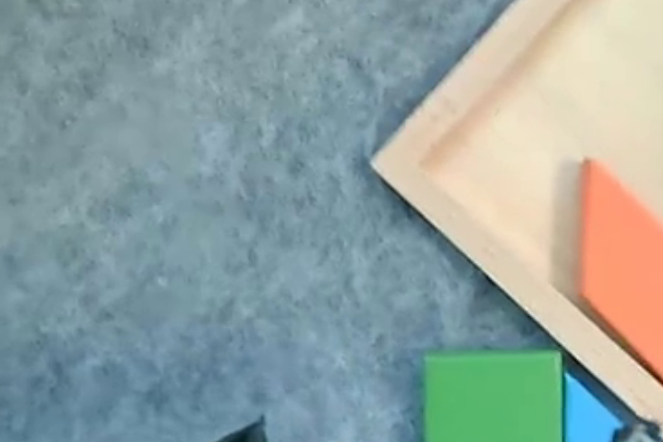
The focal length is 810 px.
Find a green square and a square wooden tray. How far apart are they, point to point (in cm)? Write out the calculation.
Green square: at (492, 401), depth ≈ 21.2 cm
Square wooden tray: at (591, 67), depth ≈ 20.9 cm
Offset across the image ≈ 8.9 cm
Depth offset = 21.2 - 20.9 = 0.3 cm
Distance = √(offset across the image² + depth offset²) = √(8.9² + 0.3²) = 8.9 cm
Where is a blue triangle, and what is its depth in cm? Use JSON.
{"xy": [588, 421], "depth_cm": 21.0}
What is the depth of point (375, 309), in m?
0.23
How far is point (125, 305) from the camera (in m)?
0.24
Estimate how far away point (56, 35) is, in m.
0.24
